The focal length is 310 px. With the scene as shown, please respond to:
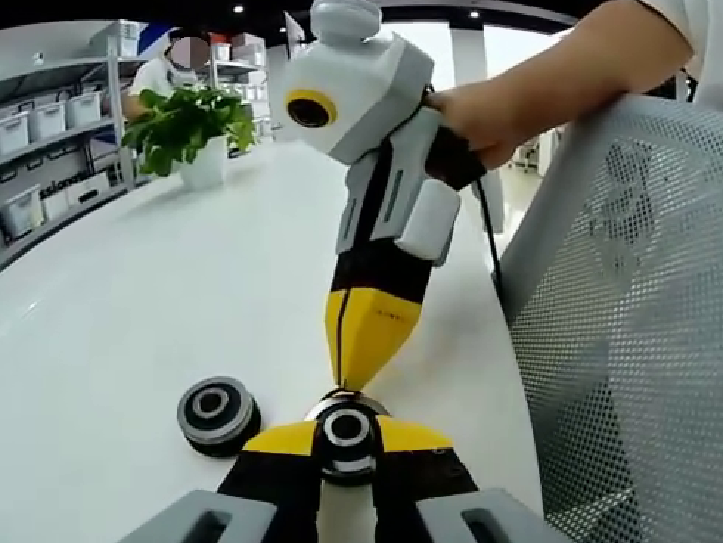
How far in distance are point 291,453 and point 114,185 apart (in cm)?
283.6

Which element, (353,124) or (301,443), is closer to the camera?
(301,443)

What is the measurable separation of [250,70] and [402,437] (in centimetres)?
480.4

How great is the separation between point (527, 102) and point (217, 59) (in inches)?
156.44

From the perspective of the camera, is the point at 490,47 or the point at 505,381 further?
the point at 490,47

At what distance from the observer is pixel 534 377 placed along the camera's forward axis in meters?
0.179

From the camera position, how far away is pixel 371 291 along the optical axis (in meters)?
0.126

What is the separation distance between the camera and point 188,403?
0.130 metres

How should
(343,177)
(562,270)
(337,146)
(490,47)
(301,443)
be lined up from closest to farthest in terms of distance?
1. (301,443)
2. (337,146)
3. (562,270)
4. (343,177)
5. (490,47)

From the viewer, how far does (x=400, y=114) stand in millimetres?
134

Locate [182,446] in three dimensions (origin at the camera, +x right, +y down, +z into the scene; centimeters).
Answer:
(-9.5, 9.1, 12.6)

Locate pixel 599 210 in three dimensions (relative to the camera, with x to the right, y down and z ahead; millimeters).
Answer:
(168, -44, 170)

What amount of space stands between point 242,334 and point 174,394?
0.221ft

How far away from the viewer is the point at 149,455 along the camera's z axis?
0.384ft

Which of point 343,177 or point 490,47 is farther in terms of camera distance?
point 490,47

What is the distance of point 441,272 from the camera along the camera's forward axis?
267 mm

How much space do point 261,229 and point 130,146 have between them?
558 millimetres

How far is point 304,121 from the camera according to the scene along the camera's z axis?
0.148m

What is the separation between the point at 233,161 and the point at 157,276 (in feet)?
3.312

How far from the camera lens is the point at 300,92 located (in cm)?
13.2

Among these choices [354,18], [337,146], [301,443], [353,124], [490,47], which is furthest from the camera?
[490,47]

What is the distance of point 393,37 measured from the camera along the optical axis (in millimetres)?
125

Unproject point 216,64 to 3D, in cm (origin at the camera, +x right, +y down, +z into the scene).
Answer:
(-160.8, -232.3, 263.7)
